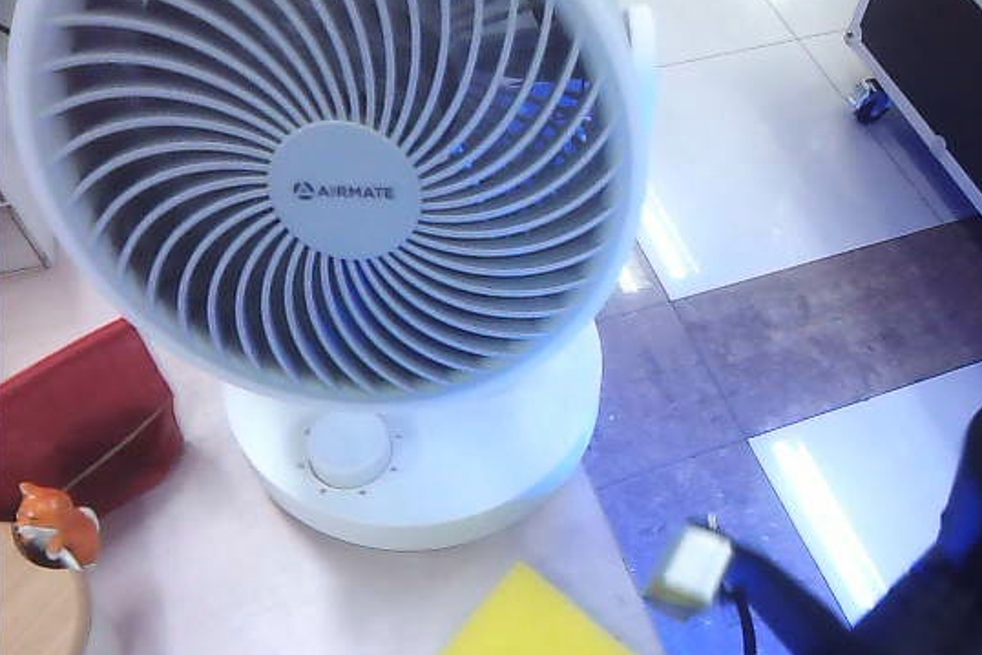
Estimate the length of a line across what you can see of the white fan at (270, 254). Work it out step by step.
Actual size ≈ 18.0 cm
Endpoints: (73, 254), (625, 254)
Apparent size = 625 − 73 = 552 px
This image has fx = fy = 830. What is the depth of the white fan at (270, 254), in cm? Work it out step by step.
Depth = focal length × actual size ÷ apparent size = 830 × 18.0 ÷ 552 = 27.1 cm
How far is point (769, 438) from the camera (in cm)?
138.1
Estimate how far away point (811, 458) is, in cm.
136.8
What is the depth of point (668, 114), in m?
1.788
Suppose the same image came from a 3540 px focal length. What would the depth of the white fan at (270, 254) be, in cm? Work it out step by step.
Depth = focal length × actual size ÷ apparent size = 3540 × 18.0 ÷ 552 = 115.4 cm
